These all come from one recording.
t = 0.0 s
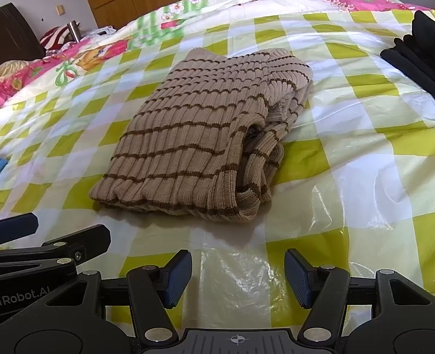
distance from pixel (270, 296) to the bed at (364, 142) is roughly 5.7 inches
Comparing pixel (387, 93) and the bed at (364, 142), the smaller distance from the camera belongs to the bed at (364, 142).
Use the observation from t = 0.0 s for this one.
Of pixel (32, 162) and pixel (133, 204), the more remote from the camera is pixel (32, 162).
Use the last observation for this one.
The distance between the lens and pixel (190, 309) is 6.3 inches.
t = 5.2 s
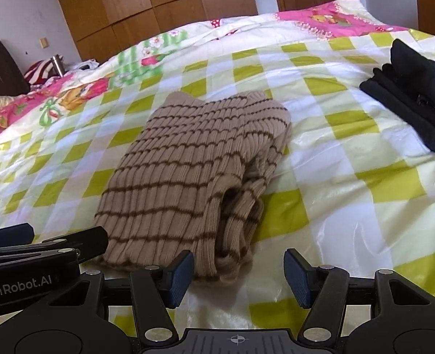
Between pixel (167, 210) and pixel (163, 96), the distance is 14.1 inches.
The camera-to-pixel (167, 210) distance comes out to 8.4 inches.
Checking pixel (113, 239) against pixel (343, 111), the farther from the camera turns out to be pixel (343, 111).
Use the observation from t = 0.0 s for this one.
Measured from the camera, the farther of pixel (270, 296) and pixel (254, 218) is pixel (254, 218).
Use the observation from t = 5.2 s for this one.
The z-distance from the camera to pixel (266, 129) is 9.6 inches.
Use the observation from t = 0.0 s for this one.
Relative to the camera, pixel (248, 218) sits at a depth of 6.7 inches.
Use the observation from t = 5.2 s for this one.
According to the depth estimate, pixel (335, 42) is 20.1 inches from the camera.
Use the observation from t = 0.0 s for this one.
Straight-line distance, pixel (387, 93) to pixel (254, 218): 8.3 inches.
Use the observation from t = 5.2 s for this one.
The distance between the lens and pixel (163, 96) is 20.2 inches.
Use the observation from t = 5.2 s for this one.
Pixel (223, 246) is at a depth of 6.8 inches.
